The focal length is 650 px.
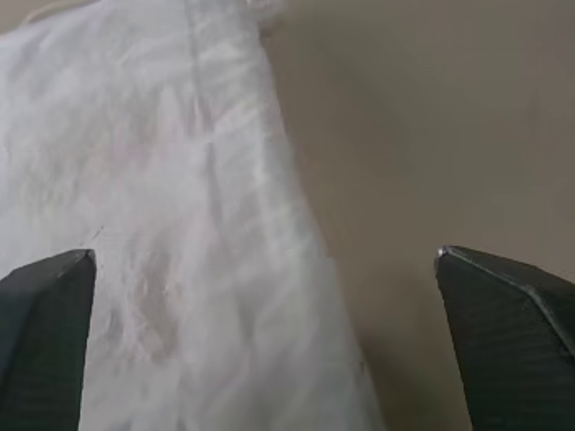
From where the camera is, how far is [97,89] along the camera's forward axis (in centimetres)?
16.7

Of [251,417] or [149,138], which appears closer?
[251,417]

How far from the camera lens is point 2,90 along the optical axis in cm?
17.4

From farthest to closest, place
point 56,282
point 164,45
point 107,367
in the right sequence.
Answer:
point 164,45
point 107,367
point 56,282

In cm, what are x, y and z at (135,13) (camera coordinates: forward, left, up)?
(18.3, 4.3, 5.7)

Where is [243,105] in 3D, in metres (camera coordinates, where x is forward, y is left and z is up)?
(0.153, 0.010, 0.026)

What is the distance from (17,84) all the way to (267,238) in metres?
0.10

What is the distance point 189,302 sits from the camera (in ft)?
0.39

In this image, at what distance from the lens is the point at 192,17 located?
0.18m

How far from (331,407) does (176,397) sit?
26mm

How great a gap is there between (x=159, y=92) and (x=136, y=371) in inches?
2.97

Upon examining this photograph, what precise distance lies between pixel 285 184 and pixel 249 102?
2.8 centimetres

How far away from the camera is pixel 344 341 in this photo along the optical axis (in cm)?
10.8

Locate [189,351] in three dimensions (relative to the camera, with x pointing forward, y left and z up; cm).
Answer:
(11.3, 1.7, -2.4)

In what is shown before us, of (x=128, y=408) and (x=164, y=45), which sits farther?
(x=164, y=45)

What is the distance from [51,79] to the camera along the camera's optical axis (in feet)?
0.57

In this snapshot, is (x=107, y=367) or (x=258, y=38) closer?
(x=107, y=367)

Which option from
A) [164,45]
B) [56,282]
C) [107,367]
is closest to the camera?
[56,282]

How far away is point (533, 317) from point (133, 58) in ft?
0.42

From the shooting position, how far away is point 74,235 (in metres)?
0.14

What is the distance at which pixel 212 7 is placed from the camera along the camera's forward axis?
18.0 centimetres

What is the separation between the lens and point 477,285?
0.09 meters

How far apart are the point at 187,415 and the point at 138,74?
0.10m
